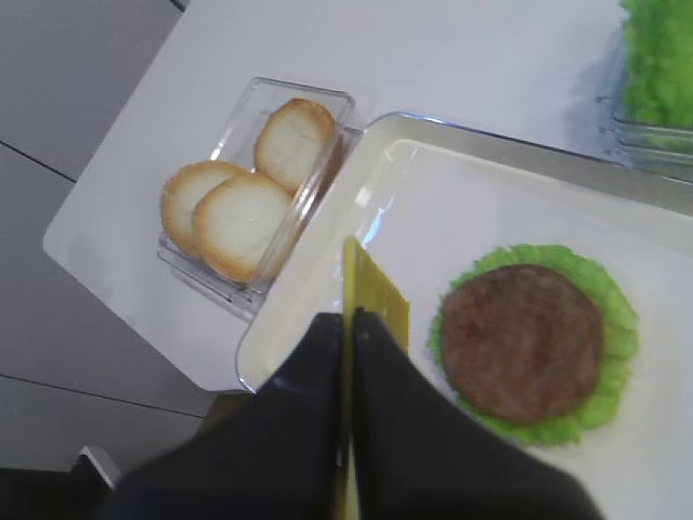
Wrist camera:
1. Would the surface at (x=589, y=303) be farther from the viewpoint than the surface at (x=416, y=283)?
[1] No [2] Yes
1
2. Of the surface at (x=120, y=18) and the surface at (x=677, y=480), which one is farther from the camera?
[1] the surface at (x=677, y=480) [2] the surface at (x=120, y=18)
2
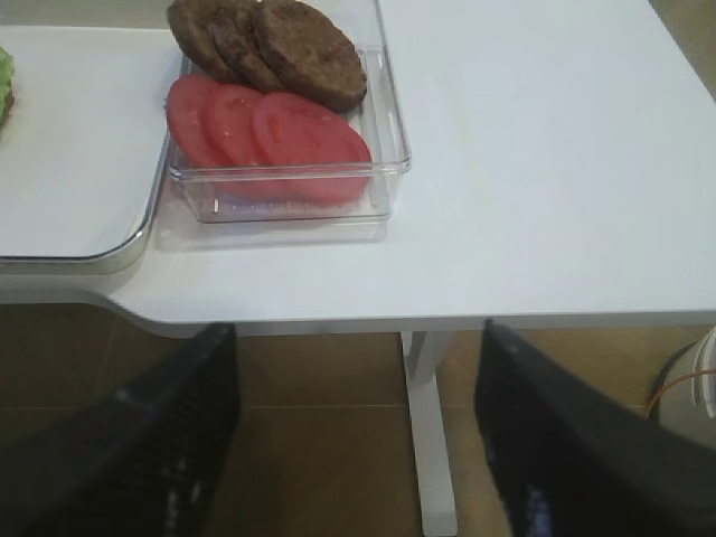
3. Would the surface at (x=415, y=195) be farther from the viewpoint than the surface at (x=234, y=481)?
[1] No [2] Yes
1
4. Of the surface at (x=203, y=156) and the surface at (x=165, y=491), which one is farther from the camera?
[1] the surface at (x=203, y=156) [2] the surface at (x=165, y=491)
1
